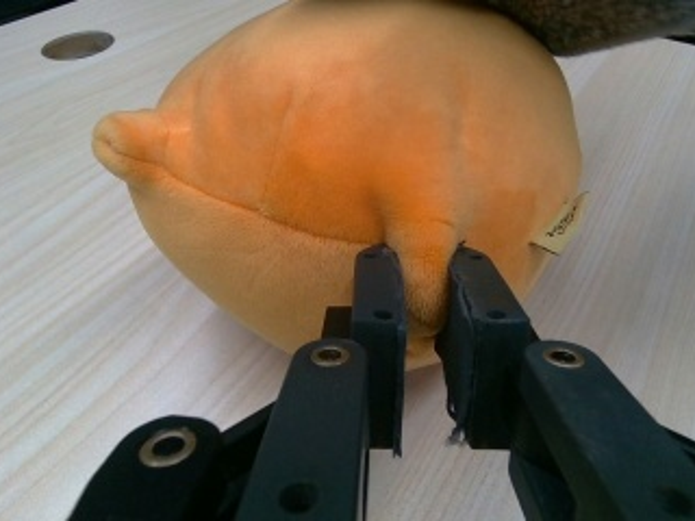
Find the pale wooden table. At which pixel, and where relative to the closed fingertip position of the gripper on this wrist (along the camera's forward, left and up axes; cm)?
(16,283), offset (9.0, 15.3, -0.2)

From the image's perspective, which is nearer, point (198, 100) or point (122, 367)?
point (198, 100)

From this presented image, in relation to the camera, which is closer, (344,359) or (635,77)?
(344,359)

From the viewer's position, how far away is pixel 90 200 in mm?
236

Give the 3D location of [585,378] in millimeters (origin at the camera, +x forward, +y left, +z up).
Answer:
(63, -33, -16)

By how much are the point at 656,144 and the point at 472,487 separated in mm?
217

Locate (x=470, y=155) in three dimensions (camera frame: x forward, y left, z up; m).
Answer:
(0.099, -0.026, 0.022)

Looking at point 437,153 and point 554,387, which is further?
point 437,153

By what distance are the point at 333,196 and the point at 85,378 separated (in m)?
0.126

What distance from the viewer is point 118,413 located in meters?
0.160

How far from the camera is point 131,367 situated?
0.172 m

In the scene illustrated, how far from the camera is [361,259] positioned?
0.306 ft

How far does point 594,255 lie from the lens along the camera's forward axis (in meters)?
0.196

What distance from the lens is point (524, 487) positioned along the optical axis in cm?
7.0

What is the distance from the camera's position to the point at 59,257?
21.1cm

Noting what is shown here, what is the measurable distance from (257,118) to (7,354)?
0.136m

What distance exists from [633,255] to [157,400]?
196 mm

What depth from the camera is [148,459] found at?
0.056 m

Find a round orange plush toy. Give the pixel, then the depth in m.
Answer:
[352,163], 0.097 m
